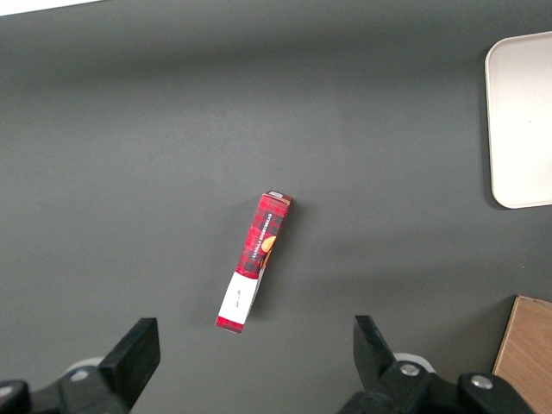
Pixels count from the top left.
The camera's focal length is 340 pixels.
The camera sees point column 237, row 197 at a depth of 22.1 in.
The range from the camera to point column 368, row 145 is 21.3 in.
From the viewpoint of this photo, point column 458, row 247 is 21.7 in away.
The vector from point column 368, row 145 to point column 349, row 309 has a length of 11.1 in.
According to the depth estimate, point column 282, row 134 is 21.5 in from the camera.
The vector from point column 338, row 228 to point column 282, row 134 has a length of 7.1 in.
